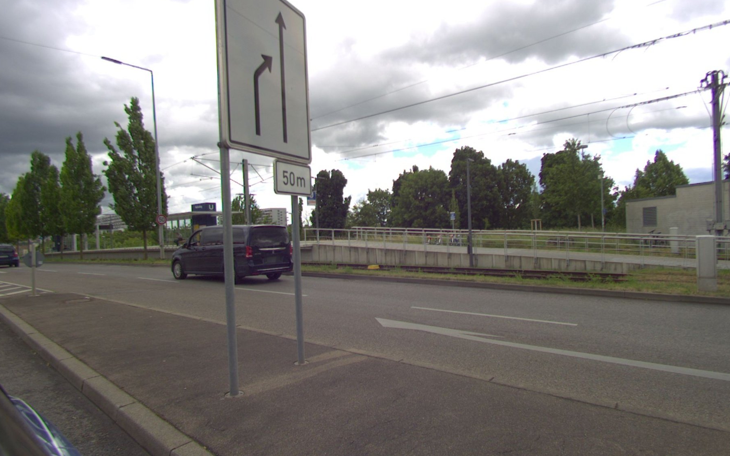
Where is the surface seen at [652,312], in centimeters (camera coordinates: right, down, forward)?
(503, 143, 704)

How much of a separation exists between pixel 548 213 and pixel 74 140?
42.3 metres

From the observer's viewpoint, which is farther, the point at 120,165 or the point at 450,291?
the point at 120,165

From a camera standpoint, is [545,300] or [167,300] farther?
[167,300]

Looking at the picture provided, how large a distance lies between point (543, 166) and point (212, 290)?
41234mm

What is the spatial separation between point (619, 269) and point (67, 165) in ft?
124

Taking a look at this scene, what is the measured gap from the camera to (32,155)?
130 ft

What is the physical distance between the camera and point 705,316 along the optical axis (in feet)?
21.8

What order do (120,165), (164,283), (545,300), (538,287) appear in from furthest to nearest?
(120,165) > (164,283) > (538,287) > (545,300)

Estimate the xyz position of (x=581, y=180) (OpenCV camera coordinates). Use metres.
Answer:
(18.46, -3.93, 34.33)

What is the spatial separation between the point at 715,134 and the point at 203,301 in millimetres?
22956

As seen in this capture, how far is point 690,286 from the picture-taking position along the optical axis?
940cm

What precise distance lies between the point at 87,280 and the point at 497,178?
125 feet

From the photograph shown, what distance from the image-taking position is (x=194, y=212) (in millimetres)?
35472

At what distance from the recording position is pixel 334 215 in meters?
59.6

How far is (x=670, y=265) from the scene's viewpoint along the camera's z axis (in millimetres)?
13641

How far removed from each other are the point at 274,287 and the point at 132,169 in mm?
18817

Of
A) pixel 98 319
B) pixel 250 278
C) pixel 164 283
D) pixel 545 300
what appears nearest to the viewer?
pixel 98 319

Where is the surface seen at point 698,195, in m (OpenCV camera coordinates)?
(20.14, -1.93, 24.33)

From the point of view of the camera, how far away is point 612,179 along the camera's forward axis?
93.5 feet

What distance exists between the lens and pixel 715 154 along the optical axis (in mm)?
18803

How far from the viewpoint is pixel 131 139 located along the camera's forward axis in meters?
26.6

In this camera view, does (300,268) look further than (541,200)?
No
